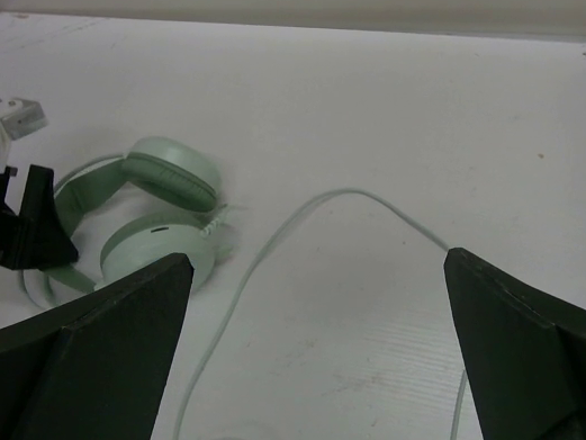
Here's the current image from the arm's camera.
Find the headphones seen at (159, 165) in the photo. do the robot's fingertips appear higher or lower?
lower
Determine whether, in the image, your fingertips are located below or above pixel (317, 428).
above
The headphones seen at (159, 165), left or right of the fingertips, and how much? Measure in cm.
left by 15.9 centimeters
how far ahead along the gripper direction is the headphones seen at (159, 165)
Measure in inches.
8.6 inches
